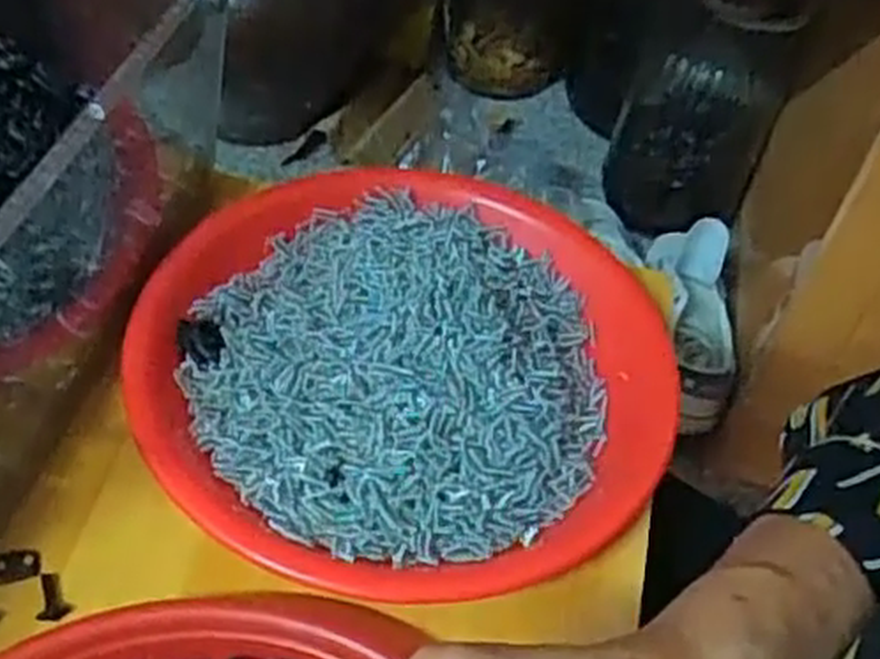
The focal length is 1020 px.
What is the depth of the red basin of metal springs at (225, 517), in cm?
43.4
